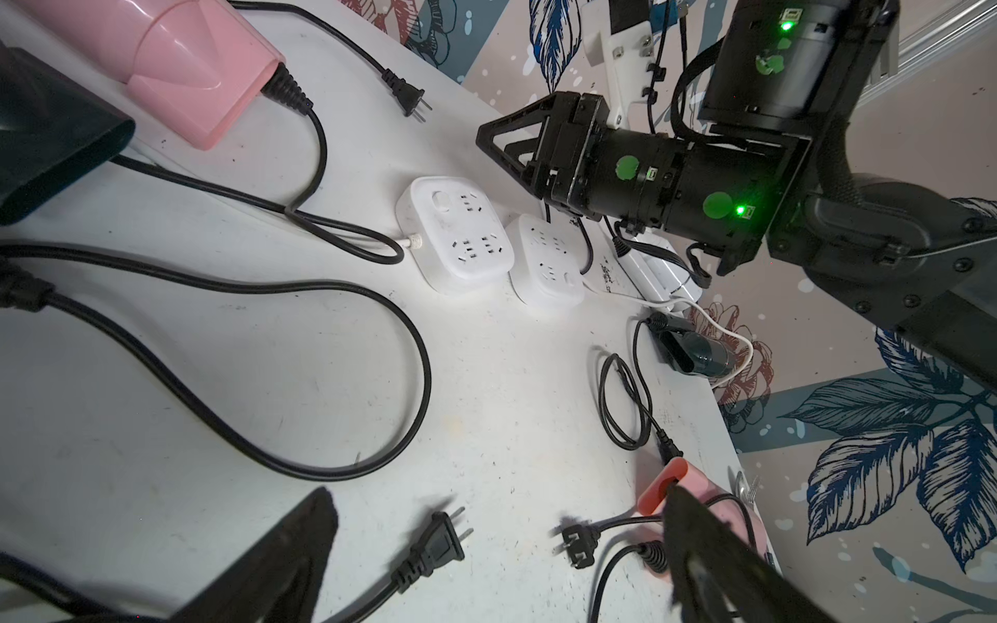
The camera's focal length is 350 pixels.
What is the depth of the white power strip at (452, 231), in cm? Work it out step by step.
Physical size ~ 10.0 cm
Opposite edges: (426, 177), (479, 286)
Size in pixels = sqrt((479 - 426)**2 + (286 - 177)**2) = 121 px
Depth = focal length * physical size / size in pixels = 350 * 10.0 / 121 = 28.9 cm
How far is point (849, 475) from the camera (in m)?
0.554
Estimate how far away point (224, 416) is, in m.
0.174
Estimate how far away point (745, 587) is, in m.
0.064
